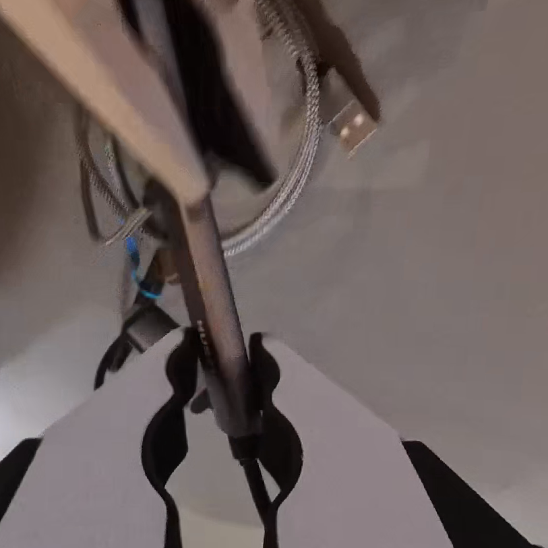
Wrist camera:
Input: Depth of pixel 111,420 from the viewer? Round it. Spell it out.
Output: nine centimetres
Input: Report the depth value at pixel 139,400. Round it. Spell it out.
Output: ten centimetres
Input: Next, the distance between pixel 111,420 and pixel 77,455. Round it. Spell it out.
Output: one centimetre
